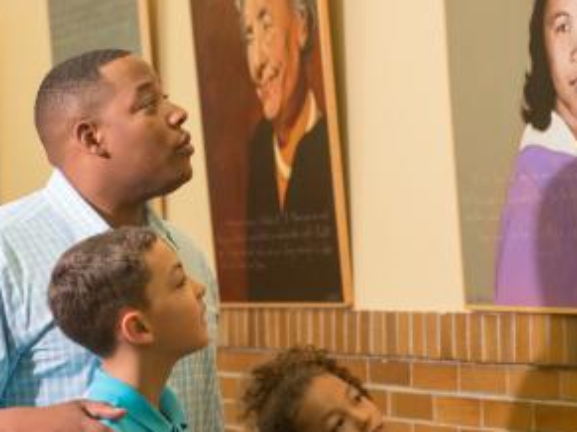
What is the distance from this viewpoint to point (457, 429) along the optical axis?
13.1 ft

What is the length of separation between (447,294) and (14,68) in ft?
9.56

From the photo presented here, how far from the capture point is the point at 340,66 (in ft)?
14.6

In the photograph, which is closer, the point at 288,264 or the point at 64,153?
the point at 64,153

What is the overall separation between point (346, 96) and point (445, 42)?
0.52 m

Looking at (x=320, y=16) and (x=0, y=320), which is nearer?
(x=0, y=320)

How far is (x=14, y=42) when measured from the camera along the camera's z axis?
6336 millimetres

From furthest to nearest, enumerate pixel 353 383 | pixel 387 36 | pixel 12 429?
pixel 387 36, pixel 353 383, pixel 12 429

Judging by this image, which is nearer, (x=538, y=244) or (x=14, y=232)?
(x=14, y=232)

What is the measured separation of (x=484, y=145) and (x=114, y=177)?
1.17 metres

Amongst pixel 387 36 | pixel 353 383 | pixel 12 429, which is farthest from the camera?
pixel 387 36

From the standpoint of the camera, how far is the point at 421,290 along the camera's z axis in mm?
4152

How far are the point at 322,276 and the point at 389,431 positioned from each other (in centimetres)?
53

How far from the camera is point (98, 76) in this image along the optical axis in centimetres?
311

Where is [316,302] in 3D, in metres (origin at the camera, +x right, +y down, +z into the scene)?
(0.09, 0.26, 4.50)

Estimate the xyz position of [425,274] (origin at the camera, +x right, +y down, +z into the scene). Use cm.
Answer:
(39, 17, 414)

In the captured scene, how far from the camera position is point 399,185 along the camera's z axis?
4.23 m

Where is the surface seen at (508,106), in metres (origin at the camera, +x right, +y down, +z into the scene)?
(0.56, -0.28, 3.75)

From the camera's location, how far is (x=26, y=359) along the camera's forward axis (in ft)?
9.78

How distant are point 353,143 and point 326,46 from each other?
302 mm

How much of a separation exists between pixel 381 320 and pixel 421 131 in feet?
1.84

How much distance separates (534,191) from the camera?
12.0 ft

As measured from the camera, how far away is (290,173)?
4.57 m
